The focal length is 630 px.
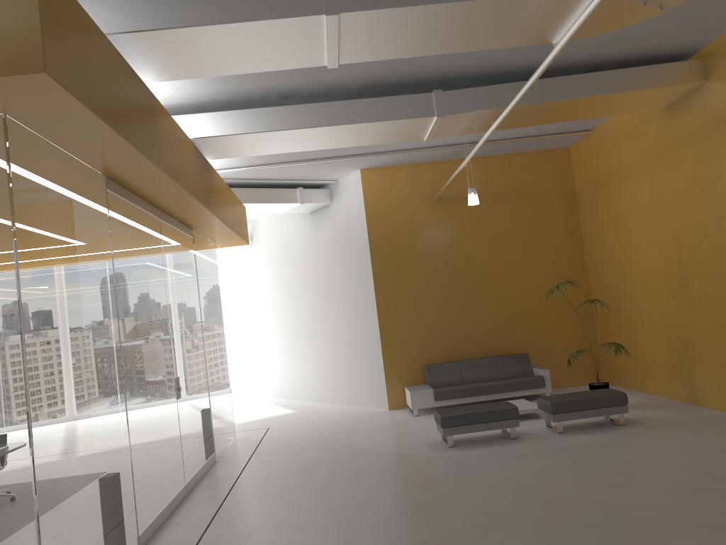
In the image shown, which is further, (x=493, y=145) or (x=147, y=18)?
(x=493, y=145)

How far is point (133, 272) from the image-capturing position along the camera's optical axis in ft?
20.1

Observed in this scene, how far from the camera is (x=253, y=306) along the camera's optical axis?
54.2 feet

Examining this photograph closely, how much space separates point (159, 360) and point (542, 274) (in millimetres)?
7610

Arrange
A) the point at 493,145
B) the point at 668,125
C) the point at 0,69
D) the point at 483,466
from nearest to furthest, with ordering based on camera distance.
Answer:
the point at 0,69 < the point at 483,466 < the point at 668,125 < the point at 493,145

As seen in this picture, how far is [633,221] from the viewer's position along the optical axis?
986cm

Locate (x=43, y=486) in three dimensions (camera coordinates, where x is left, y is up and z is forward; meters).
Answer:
(1.96, -1.31, 3.86)

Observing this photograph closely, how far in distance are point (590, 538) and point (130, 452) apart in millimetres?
3781

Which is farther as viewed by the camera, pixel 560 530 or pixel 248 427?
pixel 248 427

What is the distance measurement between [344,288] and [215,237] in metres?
3.34

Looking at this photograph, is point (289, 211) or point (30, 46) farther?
point (289, 211)

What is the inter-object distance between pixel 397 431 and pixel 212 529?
412cm

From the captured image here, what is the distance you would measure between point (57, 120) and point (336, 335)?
363 inches

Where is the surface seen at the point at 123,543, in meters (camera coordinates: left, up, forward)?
(1.92, -2.18, 5.05)

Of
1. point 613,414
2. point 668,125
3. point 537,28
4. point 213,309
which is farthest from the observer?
point 213,309

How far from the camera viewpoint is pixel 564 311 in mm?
11784

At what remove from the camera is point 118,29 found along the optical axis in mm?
4764

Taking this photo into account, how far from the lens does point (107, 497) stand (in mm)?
4829

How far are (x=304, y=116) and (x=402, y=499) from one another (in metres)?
4.37

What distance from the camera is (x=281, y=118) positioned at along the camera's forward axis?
24.2ft

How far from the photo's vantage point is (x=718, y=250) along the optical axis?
7.80m

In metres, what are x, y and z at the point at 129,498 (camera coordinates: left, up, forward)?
(1.97, -1.90, 5.29)

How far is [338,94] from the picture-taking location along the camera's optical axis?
7713 mm
